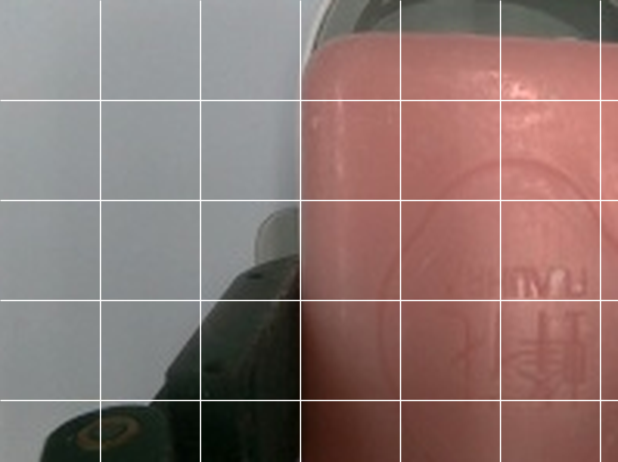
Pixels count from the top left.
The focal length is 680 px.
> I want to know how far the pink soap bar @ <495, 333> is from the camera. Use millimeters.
78
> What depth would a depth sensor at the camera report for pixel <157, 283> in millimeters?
190
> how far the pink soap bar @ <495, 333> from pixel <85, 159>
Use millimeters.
149
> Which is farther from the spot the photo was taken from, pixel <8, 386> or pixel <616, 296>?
pixel <8, 386>
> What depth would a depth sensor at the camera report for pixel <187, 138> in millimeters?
195
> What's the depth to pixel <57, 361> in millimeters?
190
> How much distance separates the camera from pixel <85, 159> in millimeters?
198
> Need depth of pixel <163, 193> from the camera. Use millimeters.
193
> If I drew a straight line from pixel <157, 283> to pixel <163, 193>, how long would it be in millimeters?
24
